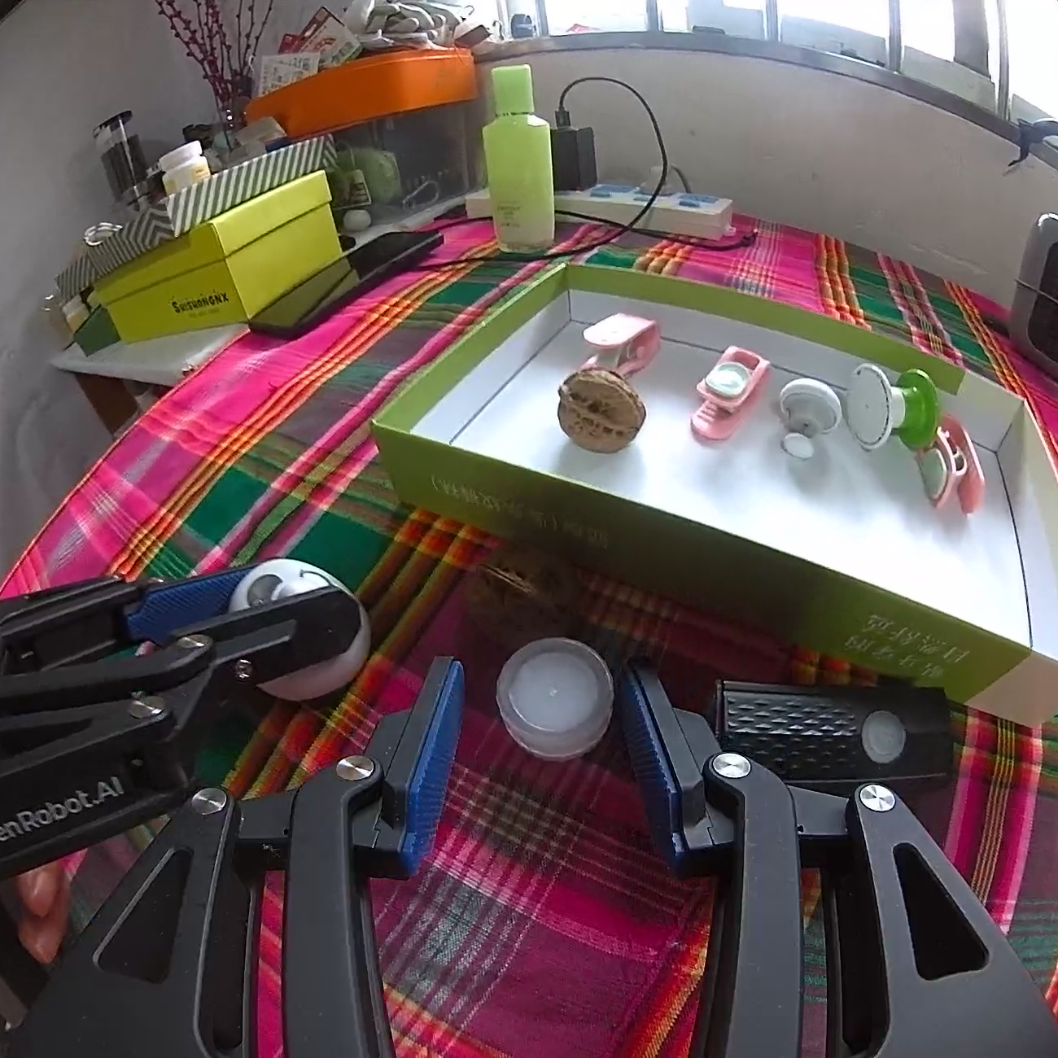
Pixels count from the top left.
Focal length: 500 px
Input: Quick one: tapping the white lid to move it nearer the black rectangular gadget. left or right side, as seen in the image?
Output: left
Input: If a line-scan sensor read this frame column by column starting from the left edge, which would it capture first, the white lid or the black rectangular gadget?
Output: the white lid
